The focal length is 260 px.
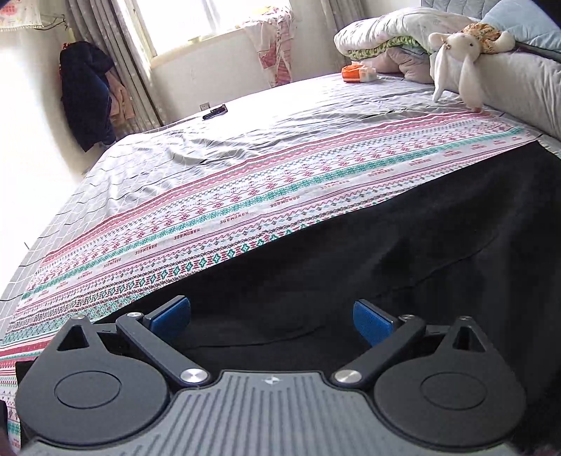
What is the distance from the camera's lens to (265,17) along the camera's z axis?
1560 millimetres

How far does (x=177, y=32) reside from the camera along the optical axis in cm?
158.3

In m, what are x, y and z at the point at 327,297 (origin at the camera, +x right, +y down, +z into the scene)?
(0.041, 0.044, 0.196)

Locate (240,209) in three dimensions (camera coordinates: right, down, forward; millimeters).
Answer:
(-44, -41, 342)

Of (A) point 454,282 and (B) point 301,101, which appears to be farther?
(B) point 301,101

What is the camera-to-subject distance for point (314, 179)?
0.35 m

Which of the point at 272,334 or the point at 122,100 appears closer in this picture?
the point at 272,334

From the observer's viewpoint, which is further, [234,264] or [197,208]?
[197,208]

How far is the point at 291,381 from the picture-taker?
2.34 inches

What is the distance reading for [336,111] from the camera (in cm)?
58.4

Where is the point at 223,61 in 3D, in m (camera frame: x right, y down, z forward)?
(-0.413, -1.468, 1.757)

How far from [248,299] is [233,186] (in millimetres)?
237

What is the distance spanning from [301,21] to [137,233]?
7.155ft

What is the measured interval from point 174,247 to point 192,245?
0.03 metres

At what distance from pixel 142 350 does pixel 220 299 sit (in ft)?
0.50

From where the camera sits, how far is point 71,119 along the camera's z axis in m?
1.40

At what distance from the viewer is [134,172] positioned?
0.70 metres

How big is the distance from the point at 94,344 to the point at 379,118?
1.911ft

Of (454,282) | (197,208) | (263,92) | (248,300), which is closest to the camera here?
(454,282)

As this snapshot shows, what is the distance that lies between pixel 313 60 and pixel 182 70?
1.08 metres

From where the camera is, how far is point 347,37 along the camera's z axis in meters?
0.96

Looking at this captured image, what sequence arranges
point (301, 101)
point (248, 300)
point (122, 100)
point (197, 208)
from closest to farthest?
point (248, 300)
point (197, 208)
point (301, 101)
point (122, 100)

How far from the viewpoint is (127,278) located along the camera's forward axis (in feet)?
0.99
